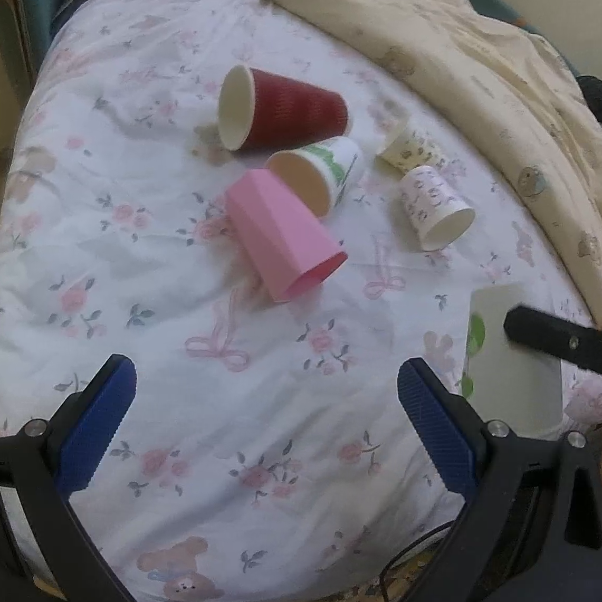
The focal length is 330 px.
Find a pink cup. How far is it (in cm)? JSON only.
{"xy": [291, 250], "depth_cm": 21.9}
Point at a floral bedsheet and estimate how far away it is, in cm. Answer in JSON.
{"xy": [265, 471], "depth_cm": 20.0}
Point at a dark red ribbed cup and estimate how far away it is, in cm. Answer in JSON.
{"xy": [265, 109], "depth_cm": 25.8}
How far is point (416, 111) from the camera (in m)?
0.412
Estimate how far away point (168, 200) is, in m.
0.273
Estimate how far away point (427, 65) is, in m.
0.394
